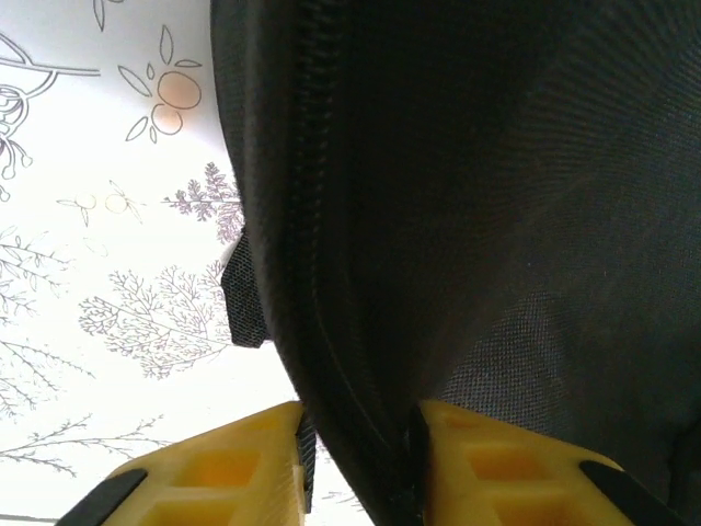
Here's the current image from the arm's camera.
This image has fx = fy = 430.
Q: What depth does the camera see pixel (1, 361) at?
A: 15.4 cm
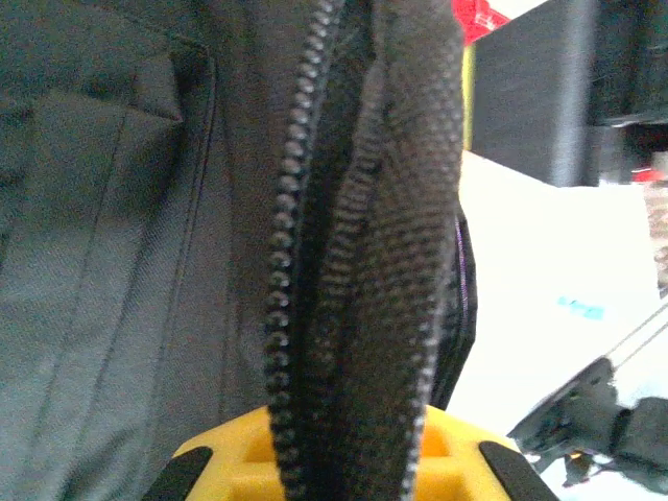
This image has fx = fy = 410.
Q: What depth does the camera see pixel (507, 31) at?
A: 12.6 cm
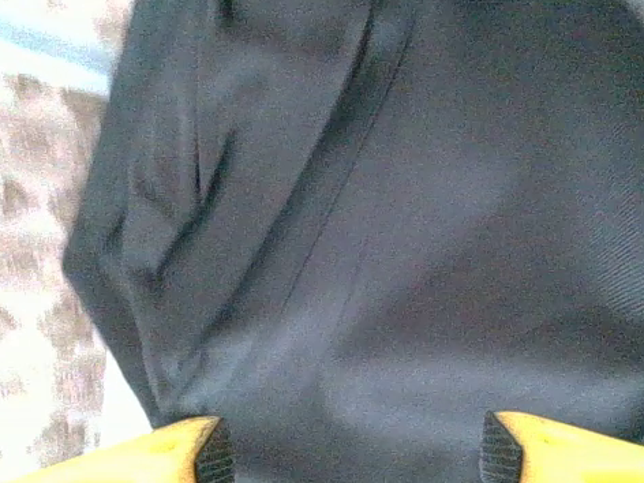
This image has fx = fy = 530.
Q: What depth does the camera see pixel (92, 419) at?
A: 66.2 cm
